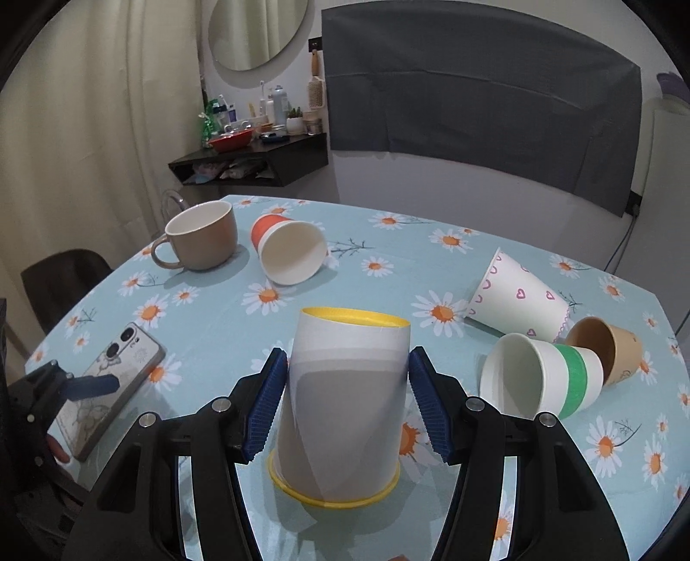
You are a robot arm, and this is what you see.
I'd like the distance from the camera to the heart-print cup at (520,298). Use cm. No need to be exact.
19
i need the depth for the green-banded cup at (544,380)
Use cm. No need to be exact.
11
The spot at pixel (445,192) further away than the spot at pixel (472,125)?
Yes
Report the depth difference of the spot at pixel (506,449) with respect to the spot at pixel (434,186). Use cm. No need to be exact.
-79
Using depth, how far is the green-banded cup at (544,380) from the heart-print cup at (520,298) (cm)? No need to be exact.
9
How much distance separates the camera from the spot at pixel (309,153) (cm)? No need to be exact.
87
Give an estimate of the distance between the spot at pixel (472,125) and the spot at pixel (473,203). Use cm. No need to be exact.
28
